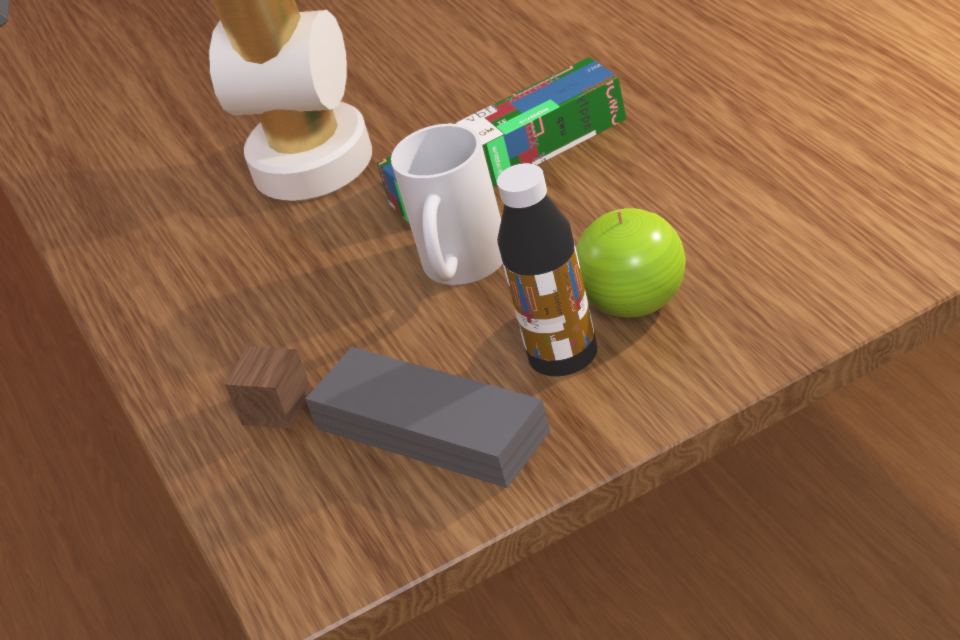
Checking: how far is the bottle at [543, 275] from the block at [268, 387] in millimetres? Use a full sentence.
The real-world distance between the bottle at [543, 275] and the block at [268, 387] is approximately 207 millimeters.
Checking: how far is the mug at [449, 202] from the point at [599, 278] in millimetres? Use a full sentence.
The real-world distance between the mug at [449, 202] and the point at [599, 278] is approximately 133 millimeters.
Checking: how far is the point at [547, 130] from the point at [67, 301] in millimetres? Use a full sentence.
The real-world distance between the point at [547, 130] and the point at [67, 301] is approximately 406 millimeters.
